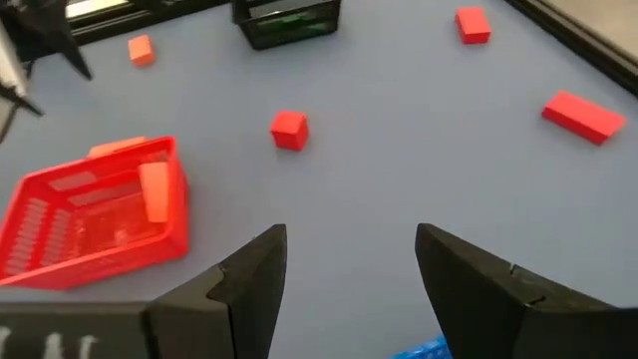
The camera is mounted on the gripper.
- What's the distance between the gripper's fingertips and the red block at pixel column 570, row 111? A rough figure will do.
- 31 cm
